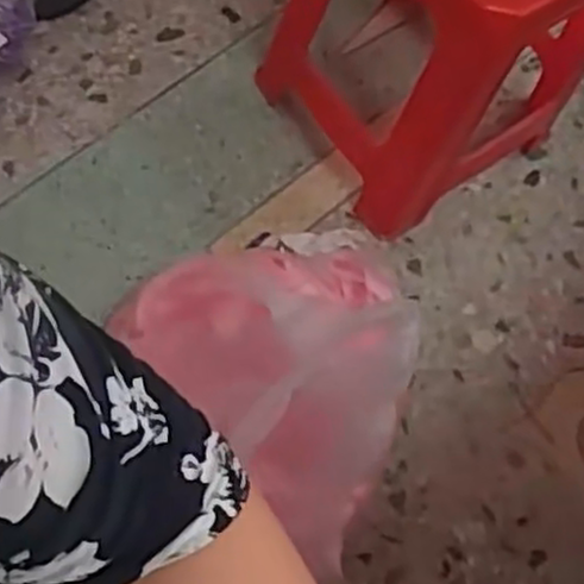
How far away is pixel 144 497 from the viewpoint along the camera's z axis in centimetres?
33.3

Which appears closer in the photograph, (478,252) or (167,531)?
(167,531)

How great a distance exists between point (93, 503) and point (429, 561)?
0.90 meters

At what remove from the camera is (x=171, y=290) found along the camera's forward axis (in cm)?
108.9

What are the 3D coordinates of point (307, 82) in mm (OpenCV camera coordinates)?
(23, -317, 1269)

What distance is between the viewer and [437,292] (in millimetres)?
1284

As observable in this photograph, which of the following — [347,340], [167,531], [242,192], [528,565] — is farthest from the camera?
[242,192]

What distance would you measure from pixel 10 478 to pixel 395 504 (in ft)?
3.08

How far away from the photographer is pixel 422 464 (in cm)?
120.0

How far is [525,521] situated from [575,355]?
0.26 m

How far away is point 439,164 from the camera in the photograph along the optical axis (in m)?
1.20

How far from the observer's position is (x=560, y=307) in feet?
4.30

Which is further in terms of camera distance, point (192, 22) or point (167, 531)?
point (192, 22)

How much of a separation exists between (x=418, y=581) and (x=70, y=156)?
773 mm

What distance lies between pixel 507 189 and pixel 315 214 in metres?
0.31

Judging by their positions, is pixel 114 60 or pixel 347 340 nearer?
pixel 347 340

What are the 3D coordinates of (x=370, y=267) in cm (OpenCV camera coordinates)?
(10.9, -3.6, 120.4)

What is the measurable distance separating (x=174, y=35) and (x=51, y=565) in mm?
1167

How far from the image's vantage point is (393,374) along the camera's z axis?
91.2 centimetres

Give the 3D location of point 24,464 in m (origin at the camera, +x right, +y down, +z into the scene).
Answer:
(-0.092, 0.059, 0.285)

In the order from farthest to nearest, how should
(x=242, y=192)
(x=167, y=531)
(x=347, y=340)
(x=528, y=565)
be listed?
(x=242, y=192) → (x=528, y=565) → (x=347, y=340) → (x=167, y=531)

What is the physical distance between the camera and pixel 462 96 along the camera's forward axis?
1.10 m

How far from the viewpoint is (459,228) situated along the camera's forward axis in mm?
1325
